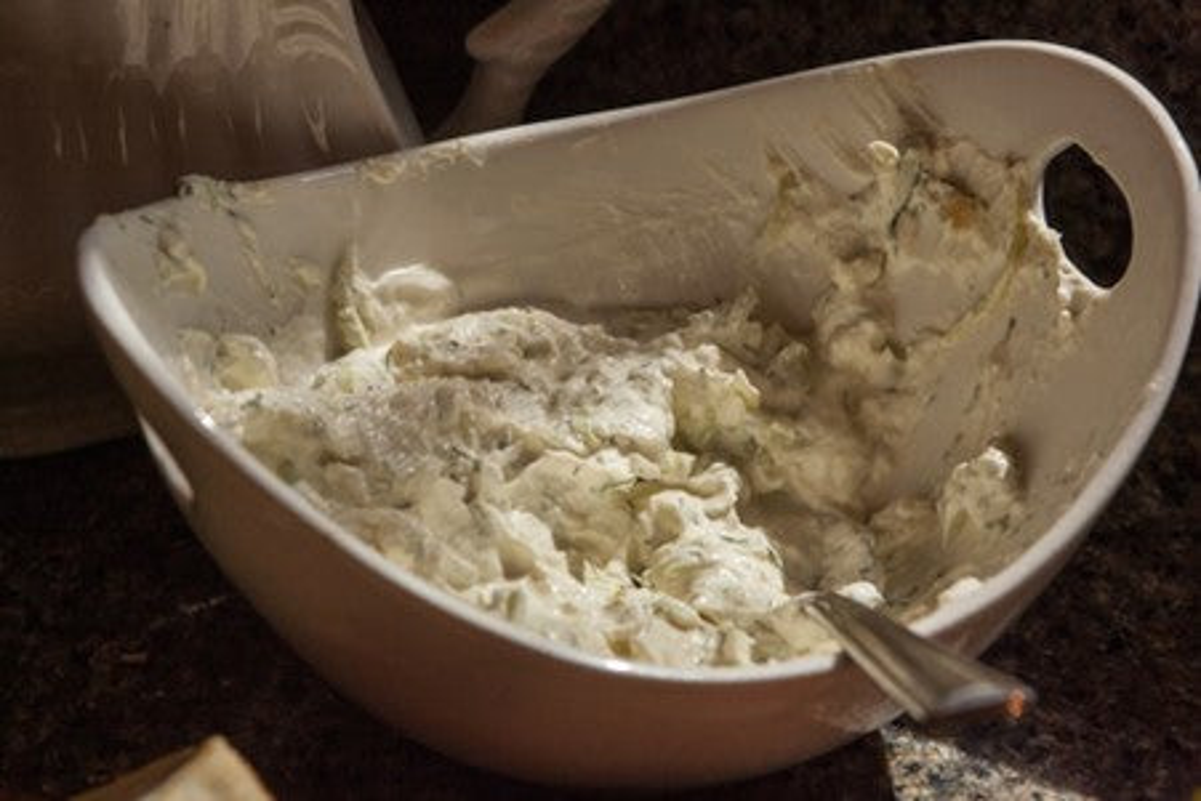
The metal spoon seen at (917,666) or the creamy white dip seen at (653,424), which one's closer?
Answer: The metal spoon is closer.
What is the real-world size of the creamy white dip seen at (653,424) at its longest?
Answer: Estimated 23.3 cm.
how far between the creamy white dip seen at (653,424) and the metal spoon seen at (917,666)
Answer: Best guess: 16.1 cm.
